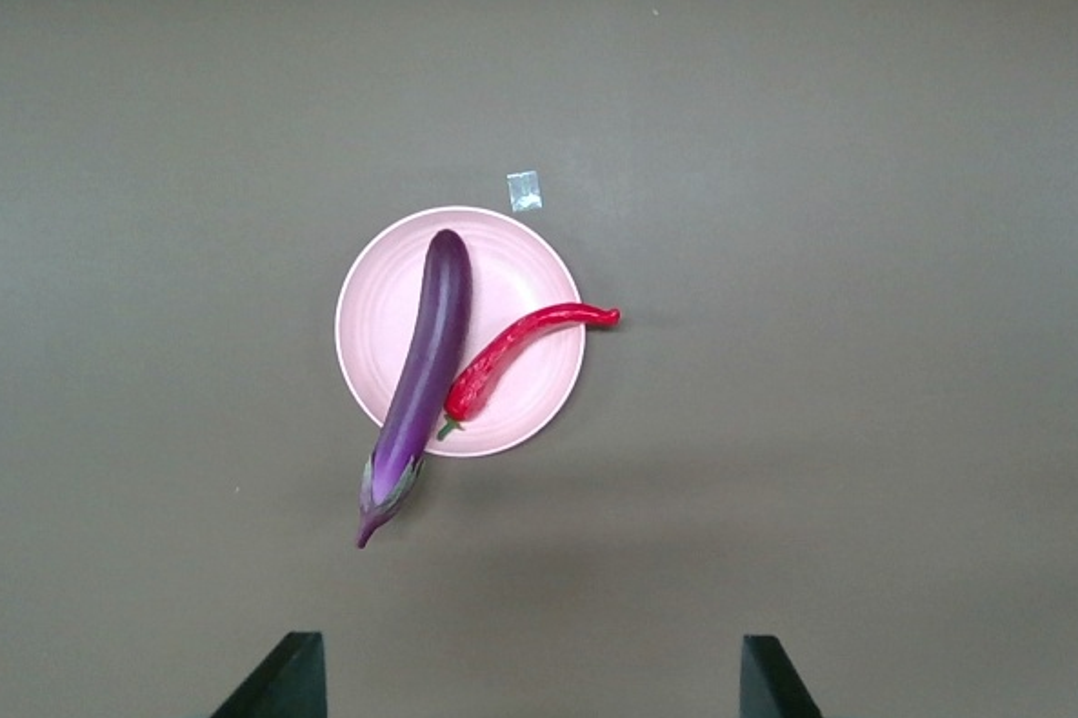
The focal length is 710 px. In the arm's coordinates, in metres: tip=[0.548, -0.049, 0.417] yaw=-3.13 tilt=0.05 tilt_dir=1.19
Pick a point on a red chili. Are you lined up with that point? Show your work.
Red chili: pixel (471, 389)
Spot straight below the gripper: (577, 392)
Error right in the image ≈ -0.082 m
Error up in the image ≈ 0.008 m
Image right, in the arm's axes = (cos(yaw), sin(yaw)) = (cos(-3.13), sin(-3.13)) = (-1.000, -0.012)
Image up, in the arm's axes = (-sin(yaw), cos(yaw)) = (0.012, -1.000)
Move = error right · image right + error up · image up = -0.082 · (-1.000, -0.012) + 0.008 · (0.012, -1.000) = (0.082, -0.007) m
Goal = tip + move = (0.548, -0.049) + (0.082, -0.007) = (0.630, -0.056) m
Length of the move = √(0.082² + (-0.007)²) = 0.082 m
Lined up (within 0.02 m)? 0.082 ≥ 0.02, so no
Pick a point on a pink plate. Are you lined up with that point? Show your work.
Pink plate: pixel (520, 275)
Spot straight below the gripper: (577, 392)
Error right in the image ≈ -0.044 m
Error up in the image ≈ 0.097 m
Image right, in the arm's axes = (cos(yaw), sin(yaw)) = (cos(-3.13), sin(-3.13)) = (-1.000, -0.012)
Image up, in the arm's axes = (-sin(yaw), cos(yaw)) = (0.012, -1.000)
Move = error right · image right + error up · image up = -0.044 · (-1.000, -0.012) + 0.097 · (0.012, -1.000) = (0.045, -0.096) m
Goal = tip + move = (0.548, -0.049) + (0.045, -0.096) = (0.593, -0.145) m
Length of the move = √(0.045² + (-0.096)²) = 0.106 m
Lined up (within 0.02 m)? 0.106 ≥ 0.02, so no
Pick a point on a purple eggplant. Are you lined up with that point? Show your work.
Purple eggplant: pixel (431, 368)
Spot straight below the gripper: (577, 392)
Error right in the image ≈ -0.109 m
Error up in the image ≈ 0.027 m
Image right, in the arm's axes = (cos(yaw), sin(yaw)) = (cos(-3.13), sin(-3.13)) = (-1.000, -0.012)
Image up, in the arm's axes = (-sin(yaw), cos(yaw)) = (0.012, -1.000)
Move = error right · image right + error up · image up = -0.109 · (-1.000, -0.012) + 0.027 · (0.012, -1.000) = (0.109, -0.026) m
Goal = tip + move = (0.548, -0.049) + (0.109, -0.026) = (0.657, -0.075) m
Length of the move = √(0.109² + (-0.026)²) = 0.112 m
Lined up (within 0.02 m)? 0.112 ≥ 0.02, so no
